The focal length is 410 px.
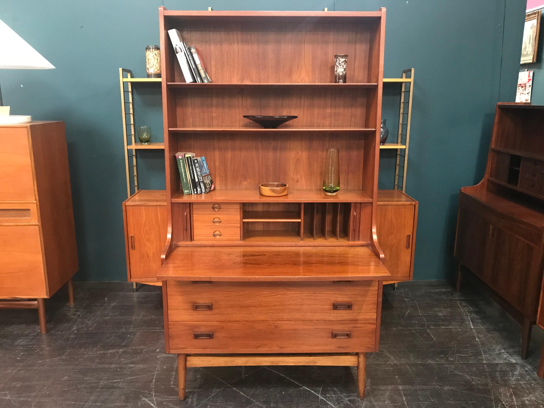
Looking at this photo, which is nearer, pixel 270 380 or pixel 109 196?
pixel 270 380

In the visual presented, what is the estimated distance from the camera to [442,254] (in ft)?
11.1

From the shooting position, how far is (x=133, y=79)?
2.78 metres

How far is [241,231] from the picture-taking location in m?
2.40

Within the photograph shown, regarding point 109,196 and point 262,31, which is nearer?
point 262,31

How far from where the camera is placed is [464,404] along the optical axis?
2072 mm

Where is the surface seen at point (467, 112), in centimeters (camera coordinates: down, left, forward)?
(-70, -149, 315)

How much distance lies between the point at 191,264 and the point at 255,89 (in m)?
1.09

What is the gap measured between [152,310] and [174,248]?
35.4 inches

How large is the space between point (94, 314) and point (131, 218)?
749 mm

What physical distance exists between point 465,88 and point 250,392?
260 centimetres

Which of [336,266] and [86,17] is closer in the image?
[336,266]

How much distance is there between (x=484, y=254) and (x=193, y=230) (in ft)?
6.47

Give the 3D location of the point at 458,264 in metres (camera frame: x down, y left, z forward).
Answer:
(0.48, -1.48, 3.27)

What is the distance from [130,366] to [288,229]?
123cm

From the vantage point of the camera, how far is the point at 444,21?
2.99 m

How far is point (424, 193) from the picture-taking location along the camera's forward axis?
328cm

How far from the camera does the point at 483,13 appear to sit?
118 inches

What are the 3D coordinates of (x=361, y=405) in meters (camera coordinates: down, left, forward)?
(1.01, -0.45, 2.08)

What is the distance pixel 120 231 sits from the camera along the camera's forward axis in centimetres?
330

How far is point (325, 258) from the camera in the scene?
2211 millimetres
